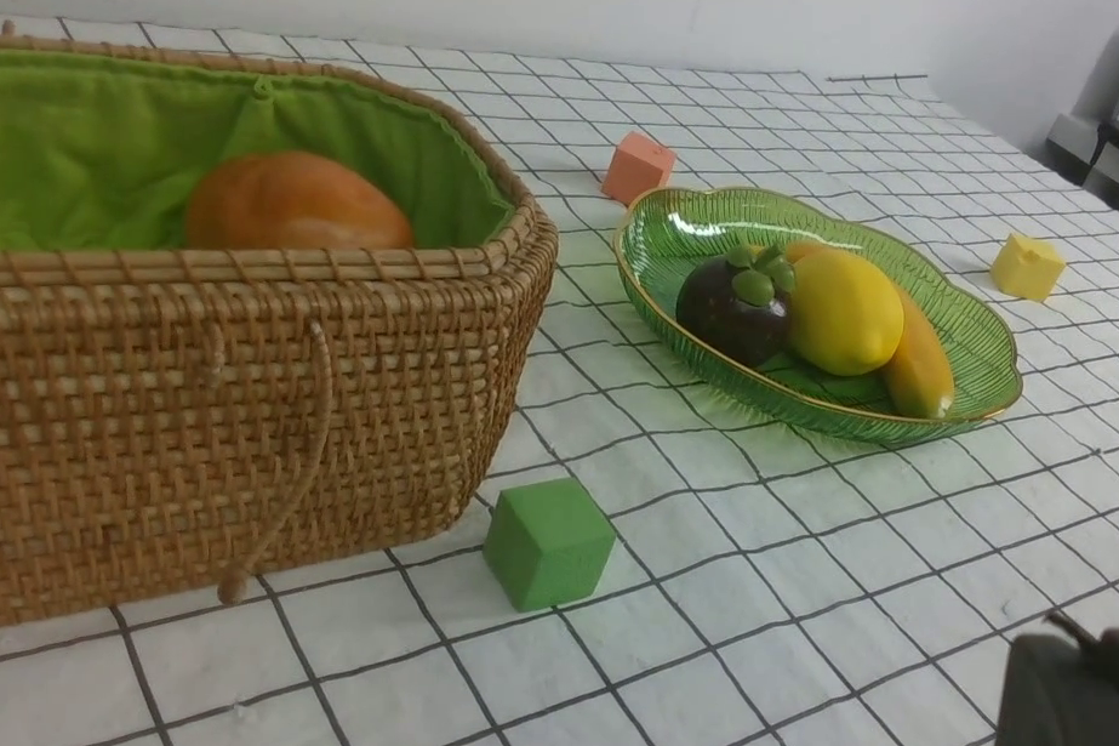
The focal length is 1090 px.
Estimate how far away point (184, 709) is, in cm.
35.6
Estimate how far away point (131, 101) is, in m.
0.424
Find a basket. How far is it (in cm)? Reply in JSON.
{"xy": [115, 399], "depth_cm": 32.1}
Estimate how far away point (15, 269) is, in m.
0.295
